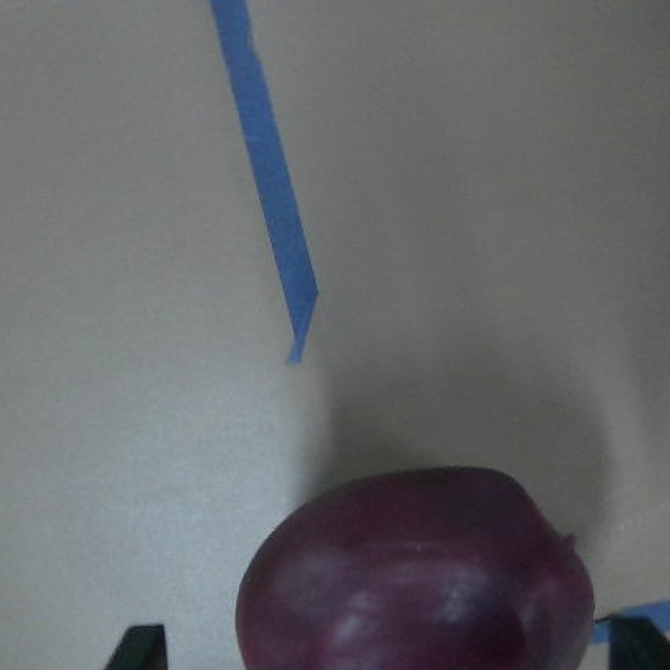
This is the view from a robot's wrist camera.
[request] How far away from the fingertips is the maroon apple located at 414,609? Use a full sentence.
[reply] The Euclidean distance from the gripper fingertips to the maroon apple located at 414,609 is 10 millimeters.
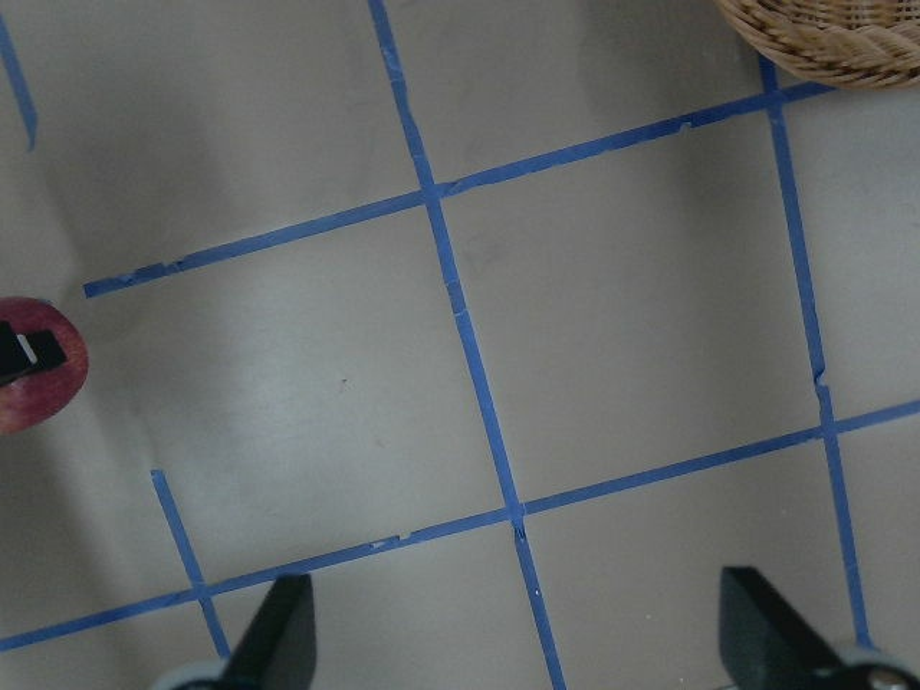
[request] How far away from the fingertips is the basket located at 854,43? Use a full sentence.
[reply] The Euclidean distance from the gripper fingertips to the basket located at 854,43 is 407 millimeters.
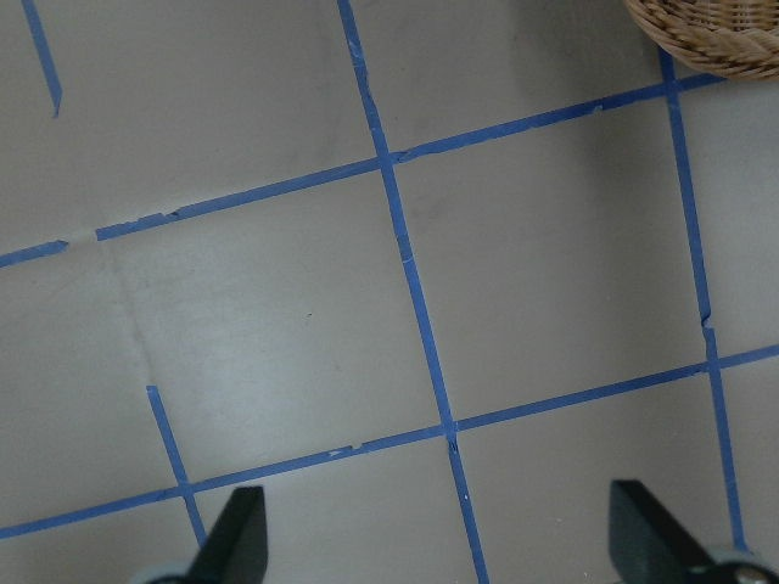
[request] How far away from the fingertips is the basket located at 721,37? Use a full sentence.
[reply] The Euclidean distance from the gripper fingertips to the basket located at 721,37 is 425 millimeters.
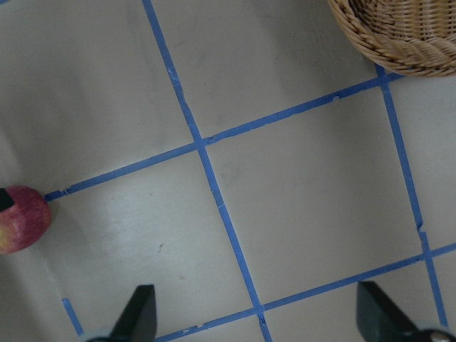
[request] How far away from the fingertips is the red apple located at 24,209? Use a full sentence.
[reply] The Euclidean distance from the gripper fingertips to the red apple located at 24,209 is 328 millimeters.
